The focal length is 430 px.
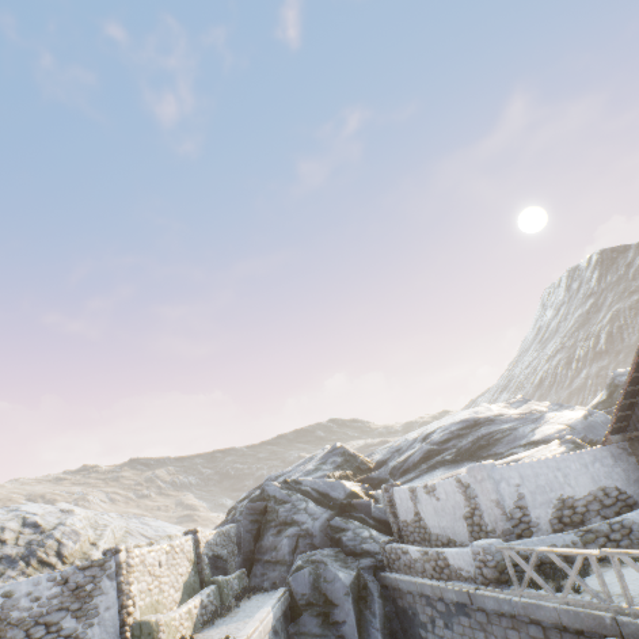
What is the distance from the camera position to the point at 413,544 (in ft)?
56.0

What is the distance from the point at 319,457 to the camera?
94.4ft

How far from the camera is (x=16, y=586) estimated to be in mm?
10598

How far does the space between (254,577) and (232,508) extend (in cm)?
1277

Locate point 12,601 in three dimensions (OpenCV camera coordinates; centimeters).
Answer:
(-823, 763, 1041)

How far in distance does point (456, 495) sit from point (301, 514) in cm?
829

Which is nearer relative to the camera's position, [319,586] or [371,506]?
[319,586]

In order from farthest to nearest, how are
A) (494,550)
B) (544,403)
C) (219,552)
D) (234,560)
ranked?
1. (544,403)
2. (234,560)
3. (219,552)
4. (494,550)

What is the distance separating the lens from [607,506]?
13.6 m

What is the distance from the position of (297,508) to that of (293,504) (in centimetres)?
40

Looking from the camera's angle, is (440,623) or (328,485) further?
(328,485)

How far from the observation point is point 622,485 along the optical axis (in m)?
14.0

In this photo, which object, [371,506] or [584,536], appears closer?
[584,536]

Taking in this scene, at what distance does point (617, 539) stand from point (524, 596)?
410 centimetres

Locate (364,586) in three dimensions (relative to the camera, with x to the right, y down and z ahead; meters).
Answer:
(1.71, 10.75, 16.76)

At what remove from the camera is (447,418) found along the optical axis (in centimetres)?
3396

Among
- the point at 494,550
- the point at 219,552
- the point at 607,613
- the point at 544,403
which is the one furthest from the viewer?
the point at 544,403

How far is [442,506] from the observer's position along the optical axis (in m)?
15.2

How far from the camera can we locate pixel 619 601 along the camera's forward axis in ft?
30.3

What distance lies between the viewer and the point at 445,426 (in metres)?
30.8

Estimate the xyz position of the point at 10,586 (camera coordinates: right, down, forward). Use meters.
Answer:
(-8.38, 7.30, 10.53)

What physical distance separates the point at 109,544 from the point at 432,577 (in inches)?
624

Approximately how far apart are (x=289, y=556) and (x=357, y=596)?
11.2 ft
